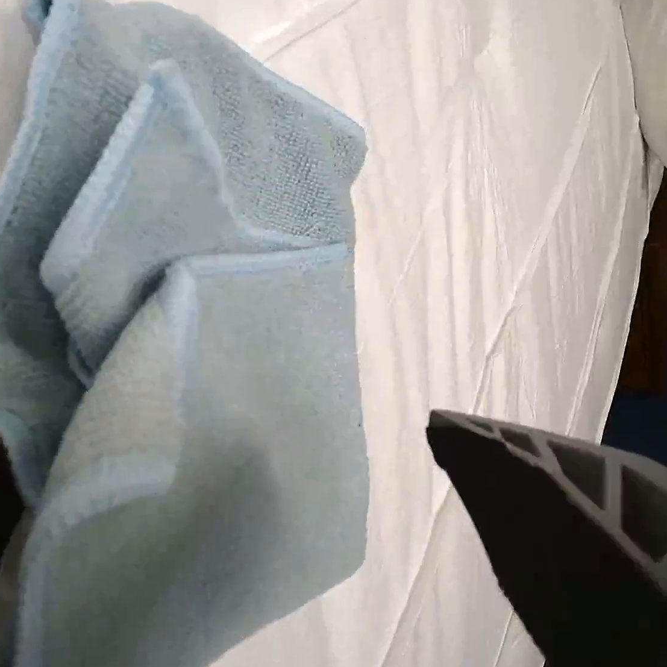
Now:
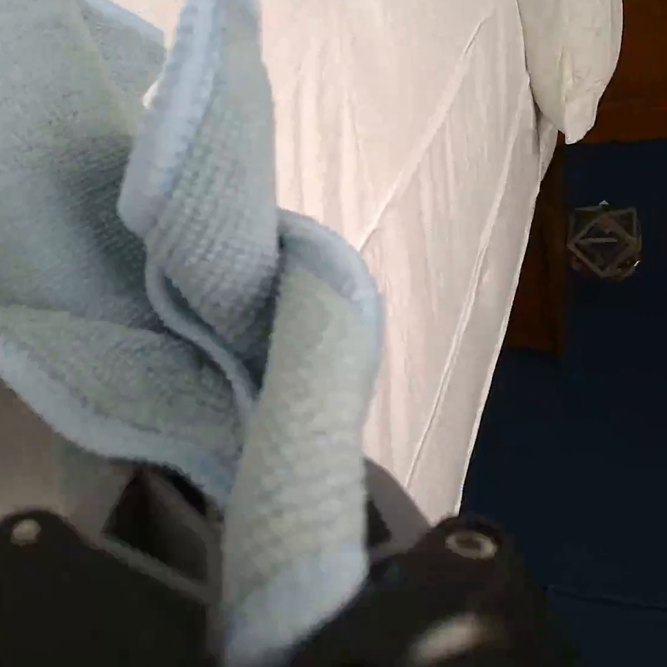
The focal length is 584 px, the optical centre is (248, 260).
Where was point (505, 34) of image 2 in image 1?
[617, 76]
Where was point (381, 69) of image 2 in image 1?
[514, 143]
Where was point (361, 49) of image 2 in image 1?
[499, 127]
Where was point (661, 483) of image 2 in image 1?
out of view
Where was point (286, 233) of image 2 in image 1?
moved
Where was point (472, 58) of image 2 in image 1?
[590, 110]
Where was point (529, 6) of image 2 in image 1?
[638, 44]
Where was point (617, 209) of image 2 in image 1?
out of view
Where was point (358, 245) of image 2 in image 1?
[497, 326]
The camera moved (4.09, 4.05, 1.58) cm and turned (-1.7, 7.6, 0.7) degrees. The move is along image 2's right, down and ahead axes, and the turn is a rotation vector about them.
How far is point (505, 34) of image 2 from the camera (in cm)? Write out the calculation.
In image 1: (617, 76)
Lens distortion: too large to triangulate
Depth by eye: about 86.8 cm
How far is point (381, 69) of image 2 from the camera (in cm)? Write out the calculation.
In image 1: (514, 143)
Lens distortion: small
With the camera's turn undone = (514, 143) rotated by (1.7, -7.6, -0.7) degrees = (425, 128)
Shift in y = 128 - 69 = 59 px
Pixels from centre = 128 - 260 = -132 px
Depth = (focal length * move down - pixels from centre * move ahead) / shift = (584 * 4.05 - (-132) * 1.58) / 59 = (2365.2 - (-208.56)) / 59 = 2573.76 / 59 = 43.6 cm
